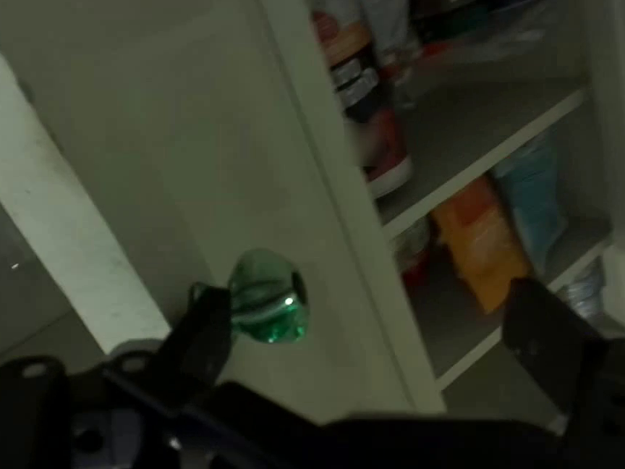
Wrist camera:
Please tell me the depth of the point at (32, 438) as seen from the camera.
around 8.3 cm
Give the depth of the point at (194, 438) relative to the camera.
around 9.6 cm
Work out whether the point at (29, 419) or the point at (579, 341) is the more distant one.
the point at (579, 341)
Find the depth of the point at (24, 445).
around 8.1 cm
